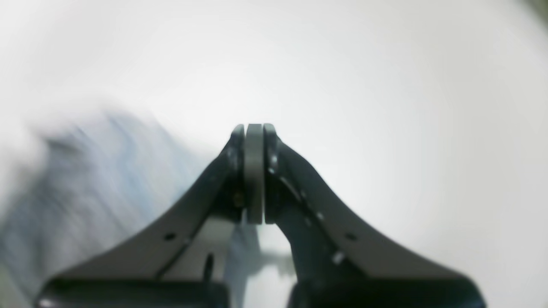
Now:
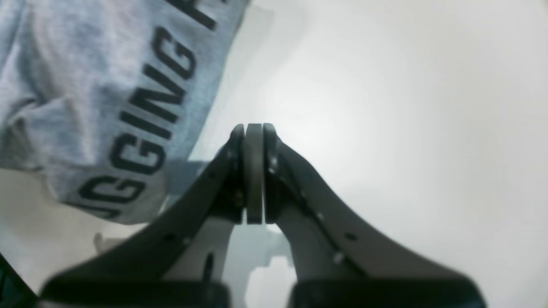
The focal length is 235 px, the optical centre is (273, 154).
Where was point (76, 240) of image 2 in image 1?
out of view
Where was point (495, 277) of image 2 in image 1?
out of view
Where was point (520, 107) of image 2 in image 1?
out of view
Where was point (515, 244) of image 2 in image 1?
out of view
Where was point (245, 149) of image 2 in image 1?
on the gripper
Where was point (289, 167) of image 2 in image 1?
on the gripper
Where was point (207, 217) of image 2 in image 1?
on the gripper
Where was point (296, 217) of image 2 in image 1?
on the gripper
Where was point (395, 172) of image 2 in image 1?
out of view
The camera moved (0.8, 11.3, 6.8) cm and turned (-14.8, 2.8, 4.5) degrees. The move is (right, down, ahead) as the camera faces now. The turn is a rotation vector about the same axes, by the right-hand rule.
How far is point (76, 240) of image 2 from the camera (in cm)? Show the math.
In image 1: out of view, so can't triangulate
Estimated depth ≈ 17.1 cm
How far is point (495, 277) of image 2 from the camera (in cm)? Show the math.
In image 1: out of view, so can't triangulate
Estimated depth ≈ 18.3 cm
